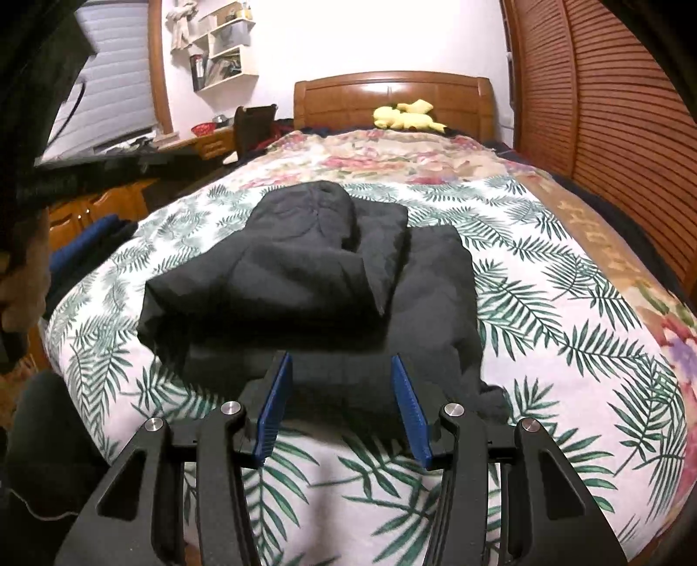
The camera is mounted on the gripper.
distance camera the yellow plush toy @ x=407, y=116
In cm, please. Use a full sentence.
The yellow plush toy @ x=407, y=116 sits 139.2 centimetres from the camera.
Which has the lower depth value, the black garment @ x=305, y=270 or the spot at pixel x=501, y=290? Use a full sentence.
Between the black garment @ x=305, y=270 and the spot at pixel x=501, y=290, the one closer to the camera is the black garment @ x=305, y=270.
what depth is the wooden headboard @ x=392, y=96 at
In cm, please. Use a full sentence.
The distance between the lens and the wooden headboard @ x=392, y=96 is 145.7 centimetres.
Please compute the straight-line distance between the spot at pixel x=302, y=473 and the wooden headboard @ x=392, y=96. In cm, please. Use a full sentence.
A string stretched from the spot at pixel x=302, y=473 to the wooden headboard @ x=392, y=96 would measure 198.3 centimetres.
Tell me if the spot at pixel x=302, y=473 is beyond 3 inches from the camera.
yes
